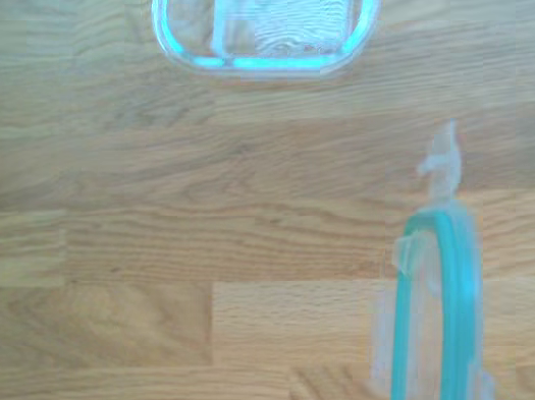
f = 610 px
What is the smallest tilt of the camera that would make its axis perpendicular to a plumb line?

~74°

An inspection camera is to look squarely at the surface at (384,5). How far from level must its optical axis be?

~90°

